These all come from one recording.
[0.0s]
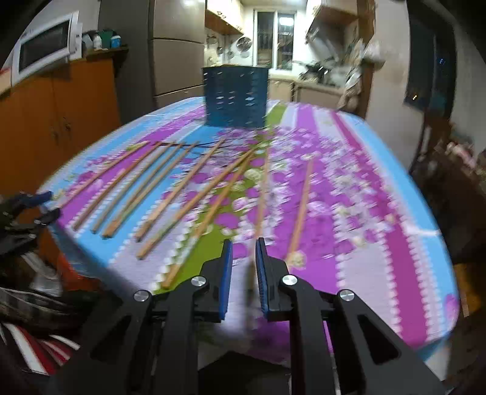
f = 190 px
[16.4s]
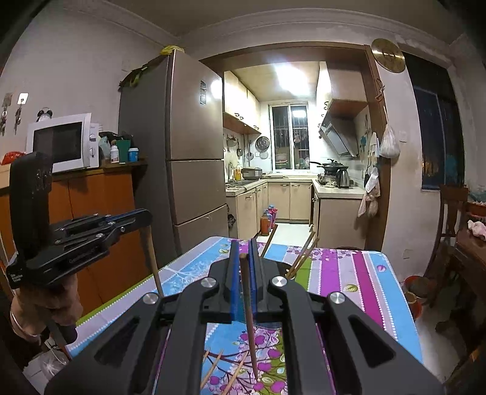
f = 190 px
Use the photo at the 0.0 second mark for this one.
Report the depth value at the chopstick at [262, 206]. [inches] The camera is separated from the chopstick at [262, 206] by 7.8 inches.
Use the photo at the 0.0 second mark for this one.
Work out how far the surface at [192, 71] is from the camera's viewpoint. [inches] The range from the camera to the surface at [192, 71] is 40.0 inches.
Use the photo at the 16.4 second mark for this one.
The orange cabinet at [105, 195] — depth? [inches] The distance between the lens and the orange cabinet at [105, 195] is 29.8 inches.
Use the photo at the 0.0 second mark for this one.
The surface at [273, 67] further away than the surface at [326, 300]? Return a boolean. True
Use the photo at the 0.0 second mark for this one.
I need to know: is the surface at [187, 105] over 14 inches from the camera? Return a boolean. True
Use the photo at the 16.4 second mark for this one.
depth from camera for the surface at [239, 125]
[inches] The camera depth at the surface at [239, 125] is 104.1 inches.
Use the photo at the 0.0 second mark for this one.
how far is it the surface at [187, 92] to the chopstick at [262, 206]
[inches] Taking depth into account, the surface at [187, 92] and the chopstick at [262, 206] are 46.8 inches apart.
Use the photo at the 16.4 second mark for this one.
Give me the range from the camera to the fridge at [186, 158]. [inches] Relative to the camera, the fridge at [186, 158] sits at a depth of 39.4 inches.
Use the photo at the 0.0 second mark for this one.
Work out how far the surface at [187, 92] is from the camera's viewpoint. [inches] Along the camera's viewing axis, the surface at [187, 92] is 41.3 inches out.
